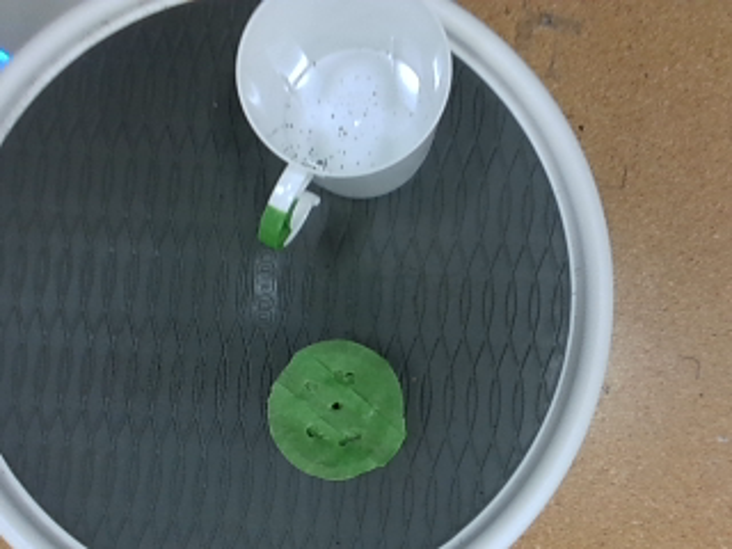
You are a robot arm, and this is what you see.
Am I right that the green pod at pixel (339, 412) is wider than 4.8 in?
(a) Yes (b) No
b
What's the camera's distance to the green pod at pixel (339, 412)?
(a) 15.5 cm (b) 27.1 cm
b
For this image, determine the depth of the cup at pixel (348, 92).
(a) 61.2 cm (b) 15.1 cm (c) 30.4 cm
c
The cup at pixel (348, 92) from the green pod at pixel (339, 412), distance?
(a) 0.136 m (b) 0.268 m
a
